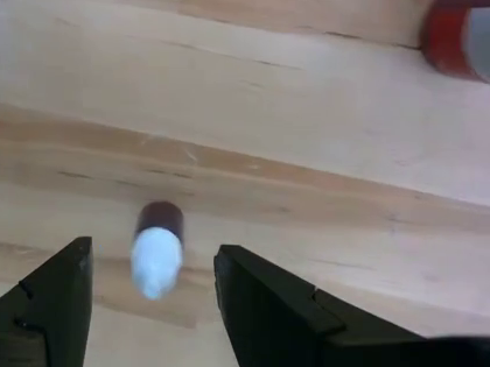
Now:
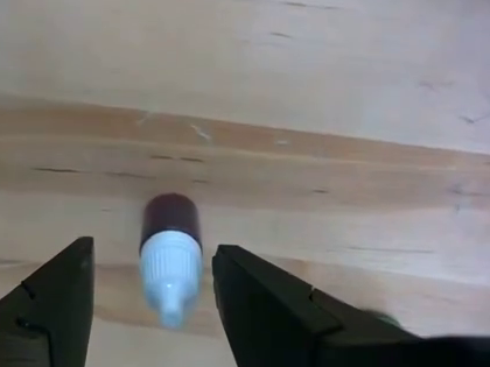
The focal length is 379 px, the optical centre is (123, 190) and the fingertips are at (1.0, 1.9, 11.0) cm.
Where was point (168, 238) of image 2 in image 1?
[157, 238]
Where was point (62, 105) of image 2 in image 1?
[82, 124]
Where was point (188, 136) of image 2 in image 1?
[180, 157]
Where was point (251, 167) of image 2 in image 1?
[228, 185]
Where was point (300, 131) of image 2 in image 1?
[269, 159]
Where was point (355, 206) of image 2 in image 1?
[310, 224]
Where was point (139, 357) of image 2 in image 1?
[127, 342]
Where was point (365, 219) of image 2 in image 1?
[318, 235]
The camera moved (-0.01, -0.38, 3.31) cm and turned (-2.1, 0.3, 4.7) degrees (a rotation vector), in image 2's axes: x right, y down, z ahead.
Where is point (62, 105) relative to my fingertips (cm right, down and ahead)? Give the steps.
Same point in image 1: (82, 124)
Lens distortion: small
With the camera's turn undone = (82, 124) rotated by (2.1, -0.3, -4.7) degrees = (74, 113)
Disparity in x = 74 - 62 = 12 px
Pixels from centre = 74 - 123 = -49 px
Depth = (focal length * move right - pixels from centre * move ahead) / disparity = (379 * (-0.01) - (-49) * 3.31) / 12 = (-3.79 - (-162.19)) / 12 = 158.4 / 12 = 13.2 cm
Right of the camera = (x - centre x) * depth / focal length = (62 - 123) * 13.2 / 379 = -2.1 cm
Down from the camera = (y - centre y) * depth / focal length = (105 - 190) * 13.2 / 379 = -3.0 cm
From the fingertips = (right, down, depth) - fingertips = (-2.1, -3.0, 13.2) - (1.0, 1.9, 11.0) = (-3.1, -4.9, 2.2) cm
Between the fingers? no
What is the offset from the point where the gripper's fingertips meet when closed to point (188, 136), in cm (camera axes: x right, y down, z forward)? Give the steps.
Same point in image 1: (180, 157)
Lens distortion: small
With the camera's turn undone = (180, 157) rotated by (2.1, -0.3, -4.7) degrees = (175, 138)
Disparity in x = 175 - 188 = -13 px
Pixels from centre = 175 - 123 = 52 px
Depth = (focal length * move right - pixels from centre * move ahead) / disparity = (379 * (-0.01) - 52 * 3.31) / (-13) = (-3.79 - 172.12) / (-13) = -175.91 / (-13) = 13.5 cm
Right of the camera = (x - centre x) * depth / focal length = (188 - 123) * 13.5 / 379 = 2.3 cm
Down from the camera = (y - centre y) * depth / focal length = (136 - 190) * 13.5 / 379 = -1.9 cm
From the fingertips = (right, down, depth) - fingertips = (2.3, -1.9, 13.5) - (1.0, 1.9, 11.0) = (1.3, -3.8, 2.5) cm
Between the fingers? no
